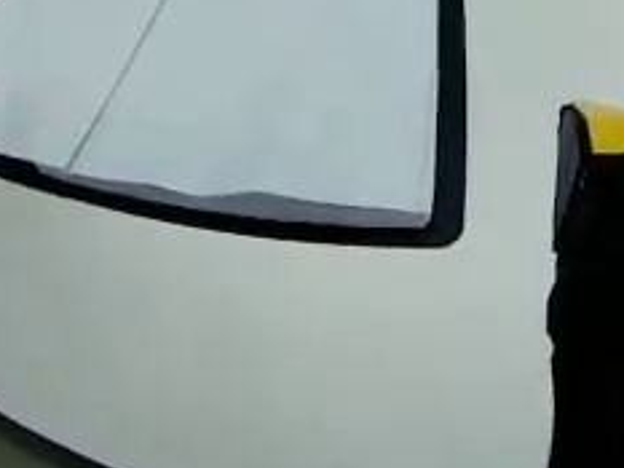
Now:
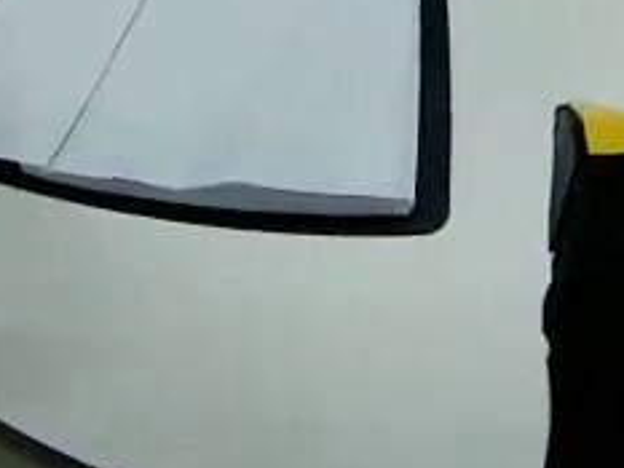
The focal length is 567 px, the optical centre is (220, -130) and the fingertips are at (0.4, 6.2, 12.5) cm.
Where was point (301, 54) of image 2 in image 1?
[320, 65]
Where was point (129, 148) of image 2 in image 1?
[149, 152]
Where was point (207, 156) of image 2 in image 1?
[226, 163]
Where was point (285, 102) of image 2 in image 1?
[304, 113]
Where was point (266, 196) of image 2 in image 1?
[284, 206]
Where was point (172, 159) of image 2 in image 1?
[191, 165]
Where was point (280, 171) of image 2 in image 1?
[298, 180]
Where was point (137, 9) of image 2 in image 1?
[155, 11]
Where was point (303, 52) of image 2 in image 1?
[323, 63]
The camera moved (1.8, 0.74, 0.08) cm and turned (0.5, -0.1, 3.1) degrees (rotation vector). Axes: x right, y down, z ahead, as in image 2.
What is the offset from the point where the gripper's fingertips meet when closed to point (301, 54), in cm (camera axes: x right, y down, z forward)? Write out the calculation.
Same point in image 1: (320, 65)
Lens distortion: too large to triangulate
Depth ~ 29.6 cm
Right of the camera ~ 4.4 cm
Down from the camera ~ 10.1 cm
Offset = (right, down, depth) - fingertips = (4.4, 10.1, 29.6) - (0.4, 6.2, 12.5) = (4.0, 3.9, 17.1) cm
Would the fingertips close on that exact spot? no
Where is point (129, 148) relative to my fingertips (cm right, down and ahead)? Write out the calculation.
Same point in image 1: (149, 152)
Lens distortion: too large to triangulate
Depth ~ 26.7 cm
Right of the camera ~ -4.7 cm
Down from the camera ~ 14.5 cm
Offset = (right, down, depth) - fingertips = (-4.7, 14.5, 26.7) - (0.4, 6.2, 12.5) = (-5.1, 8.3, 14.2) cm
Would the fingertips close on that exact spot? no
